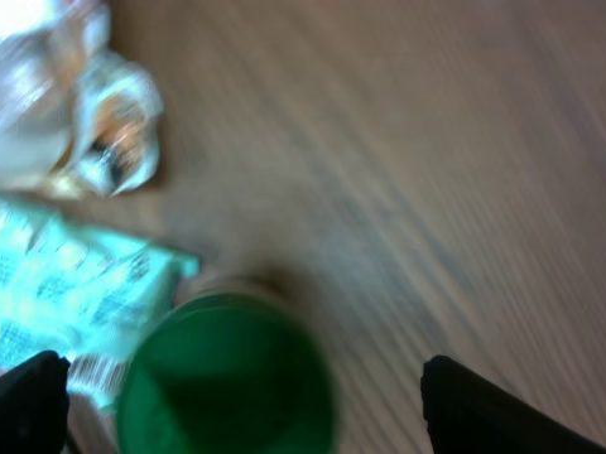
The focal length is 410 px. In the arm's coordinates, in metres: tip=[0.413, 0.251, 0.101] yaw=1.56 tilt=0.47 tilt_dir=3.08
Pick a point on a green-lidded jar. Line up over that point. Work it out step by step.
Green-lidded jar: at (229, 392)
Going straight down, the gripper lands at: (252, 351)
Offset right in the image ≈ -0.007 m
Offset up in the image ≈ -0.011 m
Image right, in the arm's axes = (cos(yaw), sin(yaw)) = (cos(1.56), sin(1.56)) = (0.011, 1.000)
Image up, in the arm's axes = (-sin(yaw), cos(yaw)) = (-1.000, 0.011)
Move = offset right · image right + offset up · image up = -0.007 · (0.011, 1.000) + (-0.011) · (-1.000, 0.011) = (0.011, -0.007) m
New position = tip + move = (0.413, 0.251) + (0.011, -0.007) = (0.424, 0.244) m
Distance to move = √(0.011² + (-0.007)²) = 0.013 m
Lined up already (within 0.02 m)? 0.013 < 0.02, so yes
